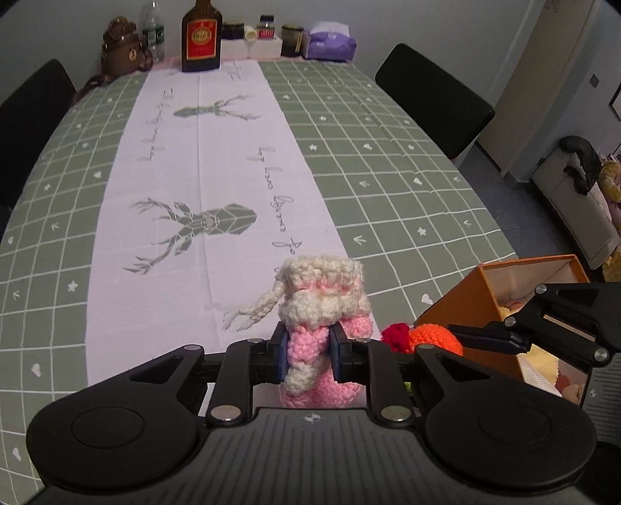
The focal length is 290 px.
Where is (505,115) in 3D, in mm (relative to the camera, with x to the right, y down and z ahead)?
(1674, -1237, 1867)

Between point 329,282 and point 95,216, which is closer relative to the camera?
point 329,282

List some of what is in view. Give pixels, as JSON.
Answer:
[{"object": "loose cream cord", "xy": [256, 311]}]

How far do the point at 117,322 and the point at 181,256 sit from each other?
0.101m

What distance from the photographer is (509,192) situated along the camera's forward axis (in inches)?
77.26

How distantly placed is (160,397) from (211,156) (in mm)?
391

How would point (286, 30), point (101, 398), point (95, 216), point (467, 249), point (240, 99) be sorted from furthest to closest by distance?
point (286, 30), point (240, 99), point (467, 249), point (95, 216), point (101, 398)

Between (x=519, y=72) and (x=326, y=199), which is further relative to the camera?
(x=519, y=72)

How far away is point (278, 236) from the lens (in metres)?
0.329

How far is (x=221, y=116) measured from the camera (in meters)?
0.455

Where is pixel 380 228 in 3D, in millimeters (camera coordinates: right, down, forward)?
(89, -39, 367)

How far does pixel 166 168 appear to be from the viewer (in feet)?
1.186

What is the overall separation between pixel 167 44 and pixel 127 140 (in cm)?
46.5

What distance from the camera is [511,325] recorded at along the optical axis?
132 mm

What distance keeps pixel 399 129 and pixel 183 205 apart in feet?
1.463

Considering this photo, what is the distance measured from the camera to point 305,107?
0.518 metres

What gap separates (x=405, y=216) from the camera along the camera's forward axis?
0.390 metres

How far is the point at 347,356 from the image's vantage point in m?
0.106
